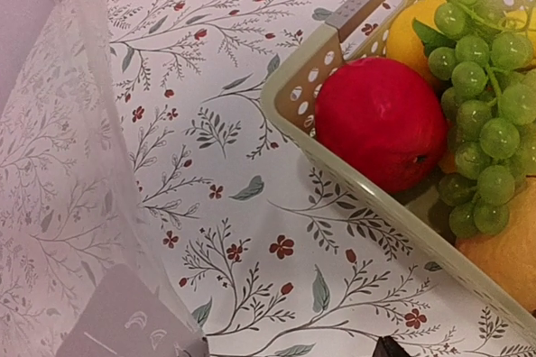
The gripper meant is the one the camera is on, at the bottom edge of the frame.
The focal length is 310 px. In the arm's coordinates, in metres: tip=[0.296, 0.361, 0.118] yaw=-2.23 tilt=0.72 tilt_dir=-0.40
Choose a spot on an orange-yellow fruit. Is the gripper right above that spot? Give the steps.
Orange-yellow fruit: at (405, 49)
Going straight down, the gripper lands at: (328, 313)
Gap right in the image ≈ 0.066 m
Gap up in the image ≈ 0.158 m
Image right, in the arm's axes = (cos(yaw), sin(yaw)) = (cos(-2.23), sin(-2.23)) = (-0.612, -0.790)
Image up, in the arm's axes = (-sin(yaw), cos(yaw)) = (0.790, -0.612)
Move = gap right × image right + gap up × image up = 0.066 × (-0.612, -0.790) + 0.158 × (0.790, -0.612) = (0.084, -0.149) m
Goal = tip + move = (0.296, 0.361) + (0.084, -0.149) = (0.380, 0.212) m
Length of the move = √(0.084² + (-0.149)²) = 0.171 m
Lined up (within 0.02 m)? 0.171 ≥ 0.02, so no
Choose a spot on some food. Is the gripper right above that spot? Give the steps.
Food: at (379, 119)
Going straight down, the gripper lands at: (328, 313)
Gap right in the image ≈ 0.039 m
Gap up in the image ≈ 0.098 m
Image right, in the arm's axes = (cos(yaw), sin(yaw)) = (cos(-2.23), sin(-2.23)) = (-0.612, -0.790)
Image up, in the arm's axes = (-sin(yaw), cos(yaw)) = (0.790, -0.612)
Move = gap right × image right + gap up × image up = 0.039 × (-0.612, -0.790) + 0.098 × (0.790, -0.612) = (0.054, -0.091) m
Goal = tip + move = (0.296, 0.361) + (0.054, -0.091) = (0.350, 0.270) m
Length of the move = √(0.054² + (-0.091)²) = 0.106 m
Lined up (within 0.02 m)? 0.106 ≥ 0.02, so no
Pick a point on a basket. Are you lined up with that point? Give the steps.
Basket: at (291, 89)
Going straight down, the gripper lands at: (328, 313)
Gap right in the image ≈ -0.004 m
Gap up in the image ≈ 0.120 m
Image right, in the arm's axes = (cos(yaw), sin(yaw)) = (cos(-2.23), sin(-2.23)) = (-0.612, -0.790)
Image up, in the arm's axes = (-sin(yaw), cos(yaw)) = (0.790, -0.612)
Move = gap right × image right + gap up × image up = -0.004 × (-0.612, -0.790) + 0.120 × (0.790, -0.612) = (0.097, -0.070) m
Goal = tip + move = (0.296, 0.361) + (0.097, -0.070) = (0.393, 0.291) m
Length of the move = √(0.097² + (-0.070)²) = 0.120 m
Lined up (within 0.02 m)? 0.120 ≥ 0.02, so no
